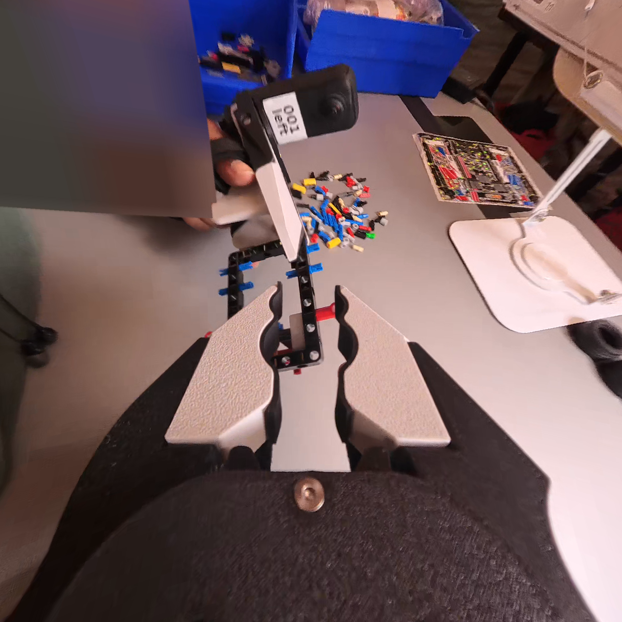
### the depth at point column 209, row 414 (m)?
~0.068 m

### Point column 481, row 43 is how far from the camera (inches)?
~100.5 in

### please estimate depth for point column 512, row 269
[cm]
~33.7 cm

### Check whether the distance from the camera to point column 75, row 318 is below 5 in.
no

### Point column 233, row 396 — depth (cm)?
~7.3 cm

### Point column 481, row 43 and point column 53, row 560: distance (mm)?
~4036 mm

